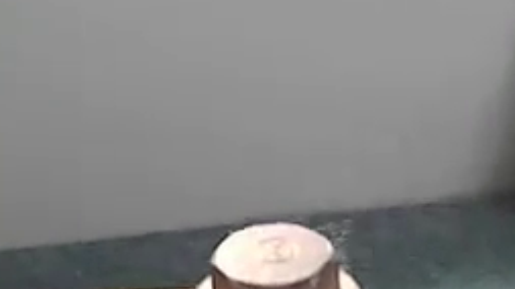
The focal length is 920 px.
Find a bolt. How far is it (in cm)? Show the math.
Pixel: (275, 273)
Endpoints: (212, 278), (338, 278)
Apparent size = 338 - 212 = 126 px
True size ≈ 1.6 cm
Distance from the camera = focal length * true size / apparent size = 920 * 1.6 / 126 = 11.7 cm
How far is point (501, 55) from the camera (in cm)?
64.6
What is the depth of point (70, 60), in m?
0.490
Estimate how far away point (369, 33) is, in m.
0.579
